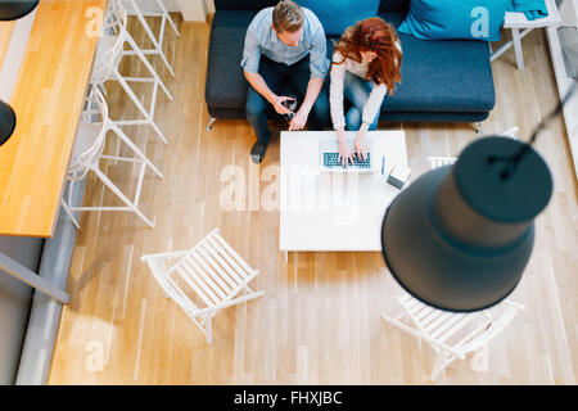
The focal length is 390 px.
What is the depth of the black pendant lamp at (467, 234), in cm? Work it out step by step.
Opposite edges: (475, 140), (475, 311)
Real span ≈ 29.4 cm
Span in pixels = 311 - 140 = 171 px
Distance = focal length * real span / span in pixels = 390 * 29.4 / 171 = 67.1 cm
